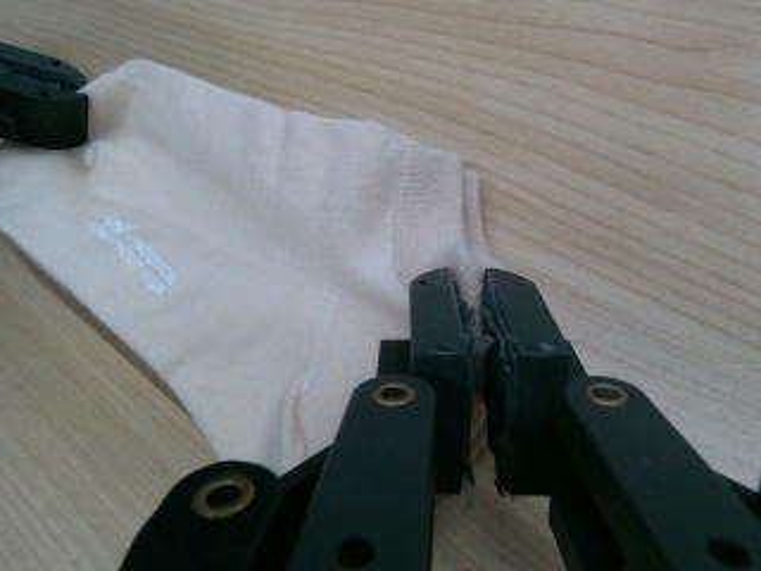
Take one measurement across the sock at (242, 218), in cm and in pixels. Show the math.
True span ~ 9.0 cm
Endpoints: (120, 339), (344, 119)
Span in pixels = sqrt((344 - 120)**2 + (339 - 119)**2) = 314 px
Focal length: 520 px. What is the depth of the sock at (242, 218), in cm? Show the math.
Depth = focal length * true span / span in pixels = 520 * 9.0 / 314 = 14.9 cm
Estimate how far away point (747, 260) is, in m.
0.119
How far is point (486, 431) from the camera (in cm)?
9.4
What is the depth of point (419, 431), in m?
0.064
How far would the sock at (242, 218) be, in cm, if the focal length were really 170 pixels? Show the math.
Depth = focal length * true span / span in pixels = 170 * 9.0 / 314 = 4.9 cm
